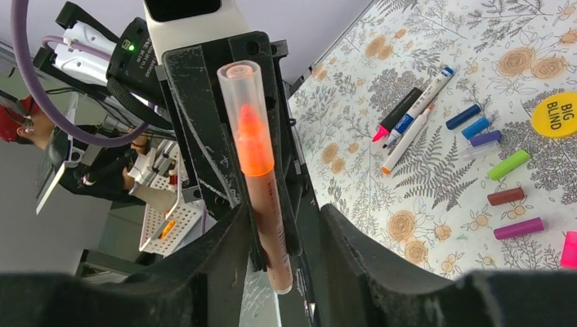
Question: Tell me the distance between the camera and the spot at pixel x=427, y=214. (in cm) A rough figure will do.
Answer: Approximately 42cm.

Question: What's the z-distance of the spot at pixel x=182, y=285 from the camera (cm)? A rough figure will do.
Answer: Approximately 6cm.

Question: What's the camera depth reading for the spot at pixel x=498, y=217 (cm)? A rough figure will do.
Answer: Approximately 36cm.

Question: Less than 50cm between the lens and the spot at pixel x=216, y=206? (Y/N)
Answer: Y.

Question: The spot at pixel x=94, y=116 is how far from the spot at pixel x=427, y=214 (cm)? A rough figure will do.
Answer: Approximately 83cm.

